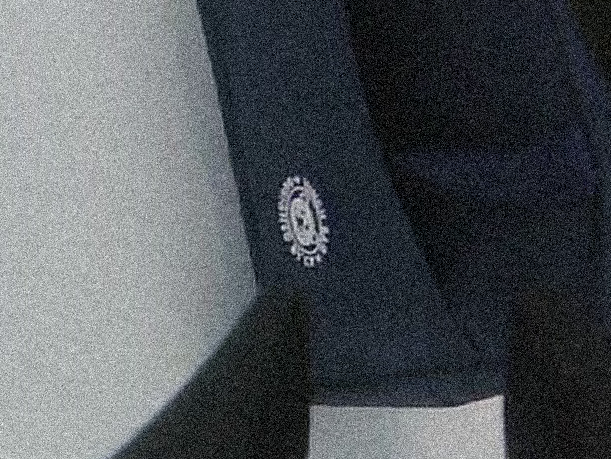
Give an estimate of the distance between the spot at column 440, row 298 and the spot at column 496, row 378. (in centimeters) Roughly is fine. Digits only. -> 3
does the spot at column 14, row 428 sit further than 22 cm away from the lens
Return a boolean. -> True
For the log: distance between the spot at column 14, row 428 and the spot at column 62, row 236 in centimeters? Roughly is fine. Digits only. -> 6
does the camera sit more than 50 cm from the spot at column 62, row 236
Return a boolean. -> False
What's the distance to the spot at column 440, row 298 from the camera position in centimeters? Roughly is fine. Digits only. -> 28
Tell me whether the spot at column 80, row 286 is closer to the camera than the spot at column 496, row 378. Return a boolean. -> False
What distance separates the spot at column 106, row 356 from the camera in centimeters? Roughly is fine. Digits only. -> 32
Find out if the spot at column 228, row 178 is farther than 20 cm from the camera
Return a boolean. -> True
